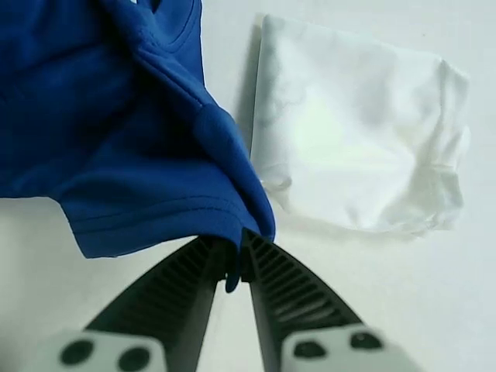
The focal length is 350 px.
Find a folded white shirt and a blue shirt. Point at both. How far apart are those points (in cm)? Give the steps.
Folded white shirt: at (356, 132), depth ≈ 23.7 cm
Blue shirt: at (132, 116), depth ≈ 18.2 cm
Gap across the image ≈ 13.2 cm
Depth gap = 23.7 - 18.2 = 5.5 cm
Total distance = √(gap across the image² + depth gap²) = √(13.2² + 5.5²) = 14.3 cm
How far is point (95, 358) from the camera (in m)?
0.069
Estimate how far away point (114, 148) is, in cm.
17.8
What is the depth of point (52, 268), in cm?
19.6
